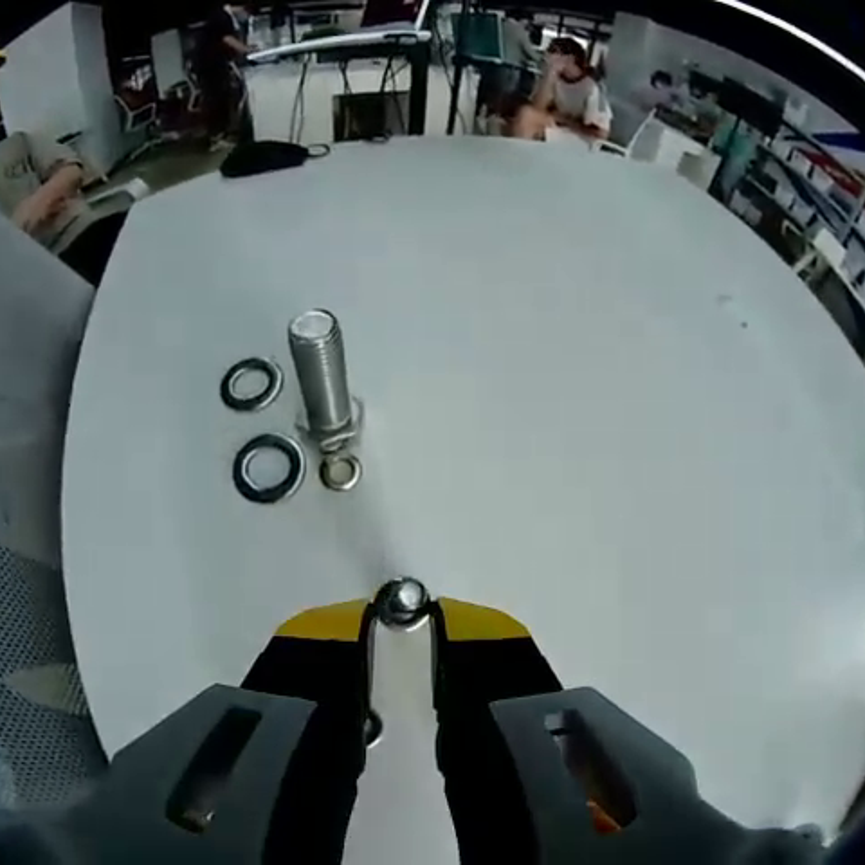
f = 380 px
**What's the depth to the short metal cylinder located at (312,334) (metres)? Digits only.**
0.13

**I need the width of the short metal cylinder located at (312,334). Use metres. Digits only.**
0.02

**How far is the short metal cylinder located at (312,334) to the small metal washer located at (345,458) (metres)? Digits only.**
0.07

